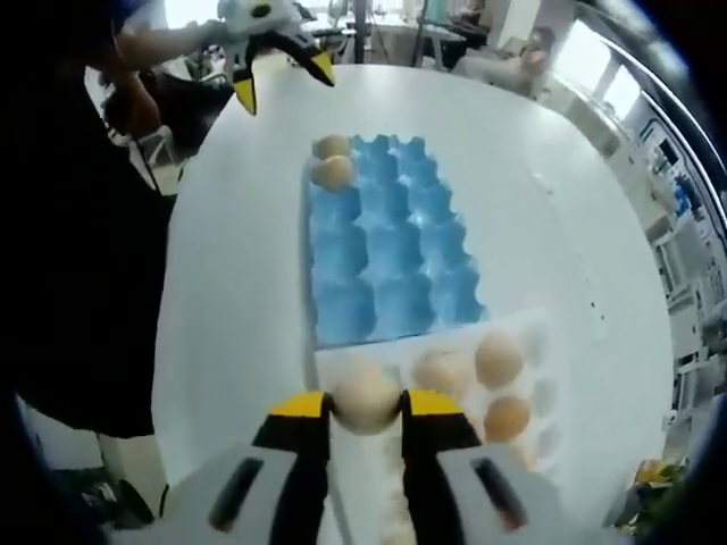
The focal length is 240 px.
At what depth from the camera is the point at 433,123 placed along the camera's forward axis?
0.340 m

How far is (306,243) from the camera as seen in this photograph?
0.236 m

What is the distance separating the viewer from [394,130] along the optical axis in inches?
12.59

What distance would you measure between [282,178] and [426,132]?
23.9cm

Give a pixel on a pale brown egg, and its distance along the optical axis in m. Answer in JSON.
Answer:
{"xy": [366, 392], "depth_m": 0.103}

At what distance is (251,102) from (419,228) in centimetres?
22.2

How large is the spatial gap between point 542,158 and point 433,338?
46.5cm

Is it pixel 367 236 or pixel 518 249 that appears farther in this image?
pixel 518 249

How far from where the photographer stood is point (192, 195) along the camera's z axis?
0.843 feet

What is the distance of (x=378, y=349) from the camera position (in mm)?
171

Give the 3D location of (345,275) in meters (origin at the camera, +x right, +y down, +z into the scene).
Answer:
(-0.017, -0.003, 0.199)

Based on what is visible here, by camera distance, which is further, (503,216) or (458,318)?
(503,216)

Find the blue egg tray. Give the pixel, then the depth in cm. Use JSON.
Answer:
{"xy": [391, 250], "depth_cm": 21.2}

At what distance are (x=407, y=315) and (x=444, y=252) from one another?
0.074 meters

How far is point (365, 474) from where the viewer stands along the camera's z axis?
0.445 feet

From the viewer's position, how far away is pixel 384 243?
210 millimetres

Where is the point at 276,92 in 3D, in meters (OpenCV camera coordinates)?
(-0.194, -0.404, 0.371)

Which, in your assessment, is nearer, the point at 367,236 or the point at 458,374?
the point at 458,374

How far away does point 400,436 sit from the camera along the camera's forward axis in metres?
0.148

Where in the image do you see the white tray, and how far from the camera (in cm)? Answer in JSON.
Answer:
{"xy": [544, 346], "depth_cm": 18.0}
